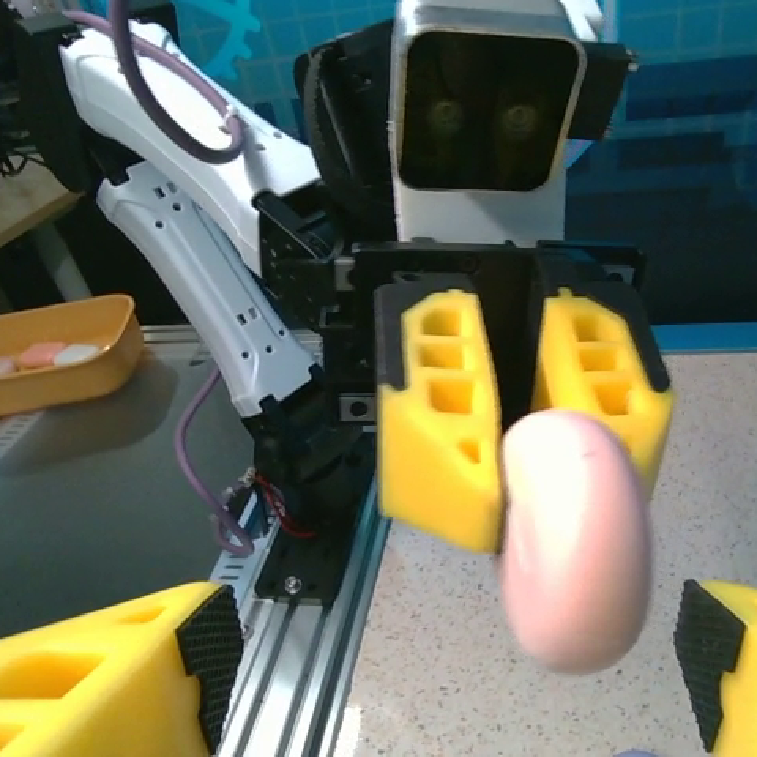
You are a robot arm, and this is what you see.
Input: Edge to edge, how wide is the case?
Output: 1.1 inches, roughly.
Input: How long is the case, as best you can tell?
Output: 1.8 inches or so.
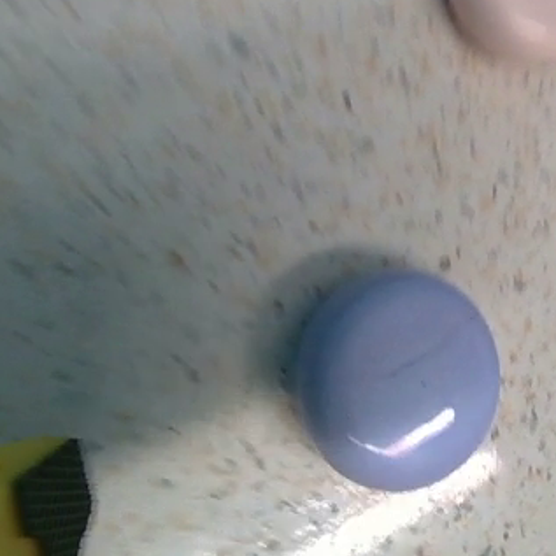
Input: Edge to edge, how wide is the purple case?
Output: 1.9 inches, roughly.
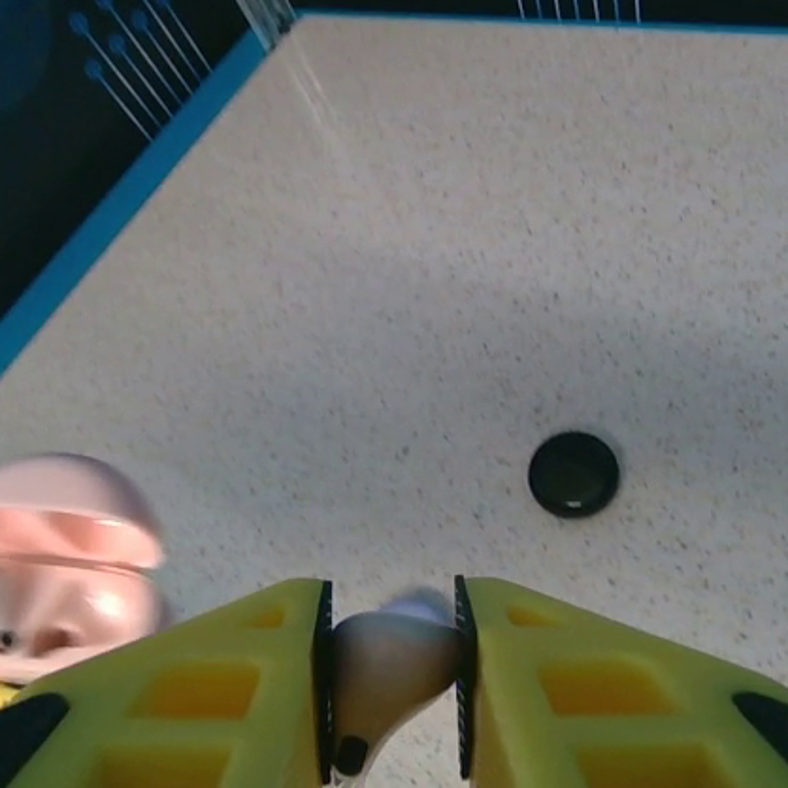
Input: Edge to edge, how wide is the round black case?
Output: 1.9 inches, roughly.
